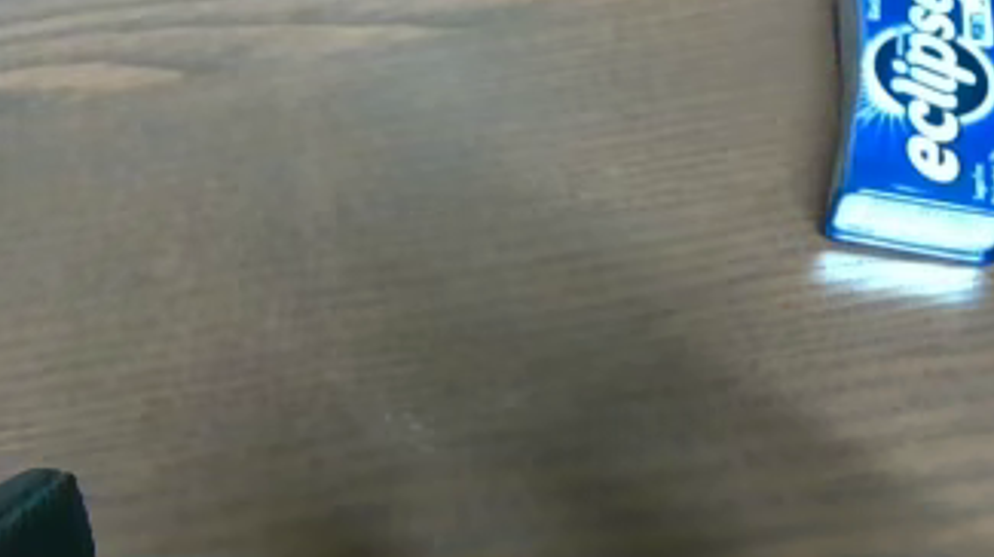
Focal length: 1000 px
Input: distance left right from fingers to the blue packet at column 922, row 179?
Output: Right 3.2 inches
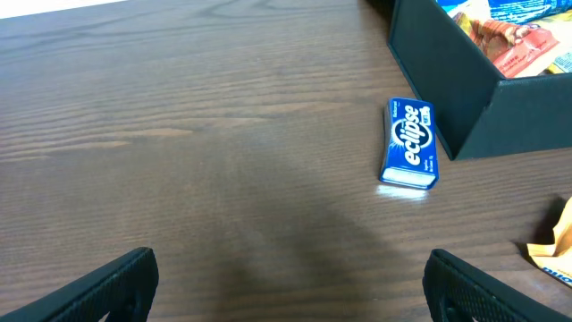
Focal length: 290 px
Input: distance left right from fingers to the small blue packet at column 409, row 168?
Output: Right 3.5 inches
